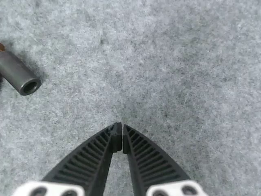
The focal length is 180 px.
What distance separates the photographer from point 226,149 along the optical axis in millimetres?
143

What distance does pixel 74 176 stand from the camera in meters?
0.08

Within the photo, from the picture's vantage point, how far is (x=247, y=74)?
0.15 meters

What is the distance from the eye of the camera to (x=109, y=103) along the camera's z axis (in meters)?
0.15

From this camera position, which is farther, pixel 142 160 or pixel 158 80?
pixel 158 80

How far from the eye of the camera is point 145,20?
16.3 centimetres

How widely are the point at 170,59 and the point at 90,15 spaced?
8.1 centimetres

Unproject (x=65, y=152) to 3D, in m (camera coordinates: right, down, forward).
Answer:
(-0.054, 0.042, 0.144)

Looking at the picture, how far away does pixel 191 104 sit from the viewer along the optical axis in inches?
5.90

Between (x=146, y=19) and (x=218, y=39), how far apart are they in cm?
6.4

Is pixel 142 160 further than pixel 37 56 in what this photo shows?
No

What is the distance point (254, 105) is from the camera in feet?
0.49

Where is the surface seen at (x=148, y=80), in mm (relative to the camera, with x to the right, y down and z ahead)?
(11, -15, 154)

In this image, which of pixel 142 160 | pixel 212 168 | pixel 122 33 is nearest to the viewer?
pixel 142 160

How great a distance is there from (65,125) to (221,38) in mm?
151

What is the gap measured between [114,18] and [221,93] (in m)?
0.11

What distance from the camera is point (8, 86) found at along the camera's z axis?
0.503ft

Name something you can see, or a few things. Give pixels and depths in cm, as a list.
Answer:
- sleeve (20, 78): 14.2 cm
